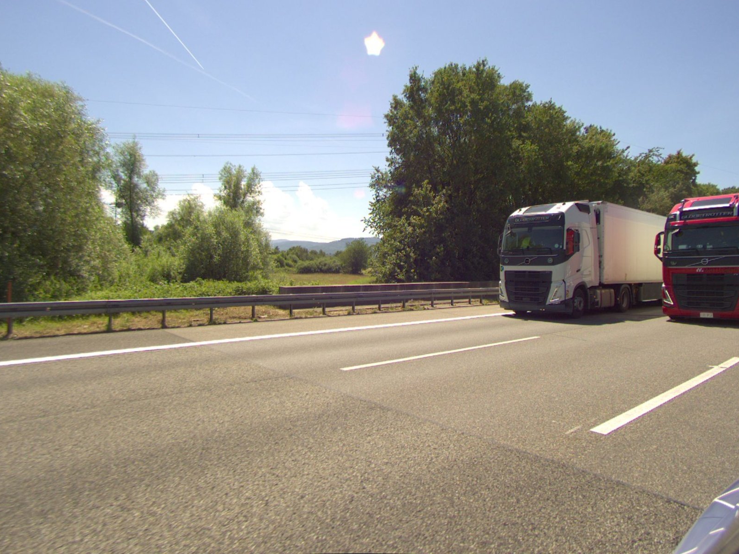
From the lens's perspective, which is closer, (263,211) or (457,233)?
(457,233)

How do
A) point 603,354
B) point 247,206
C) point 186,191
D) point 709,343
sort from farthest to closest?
point 186,191, point 247,206, point 709,343, point 603,354

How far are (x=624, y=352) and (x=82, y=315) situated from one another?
43.4ft

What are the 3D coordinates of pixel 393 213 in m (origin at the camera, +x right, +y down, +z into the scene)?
(1.77, -4.56, 34.45)

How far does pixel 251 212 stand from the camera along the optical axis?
136ft

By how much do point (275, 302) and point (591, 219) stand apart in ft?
36.2

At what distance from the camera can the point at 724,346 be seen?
9.01 metres

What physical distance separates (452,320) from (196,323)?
737 centimetres

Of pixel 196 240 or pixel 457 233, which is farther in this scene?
pixel 196 240

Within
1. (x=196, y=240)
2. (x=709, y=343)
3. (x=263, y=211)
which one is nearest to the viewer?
(x=709, y=343)

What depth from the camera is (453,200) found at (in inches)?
1219

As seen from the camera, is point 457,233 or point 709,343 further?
point 457,233

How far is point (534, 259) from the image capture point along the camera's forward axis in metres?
15.4

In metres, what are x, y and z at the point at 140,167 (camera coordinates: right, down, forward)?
(-21.01, -9.64, 41.56)

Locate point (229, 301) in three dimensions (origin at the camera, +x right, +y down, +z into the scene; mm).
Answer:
(-4048, 680, 13231)

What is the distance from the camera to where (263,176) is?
5023 cm

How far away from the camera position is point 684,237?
15.6 m

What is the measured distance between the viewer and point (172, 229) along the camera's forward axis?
55.1 m

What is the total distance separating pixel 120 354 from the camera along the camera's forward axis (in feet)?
26.4

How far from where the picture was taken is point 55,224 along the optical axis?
15.9 m

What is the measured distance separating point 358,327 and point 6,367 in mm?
7641

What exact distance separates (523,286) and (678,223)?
196 inches

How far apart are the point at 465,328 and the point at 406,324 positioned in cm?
165
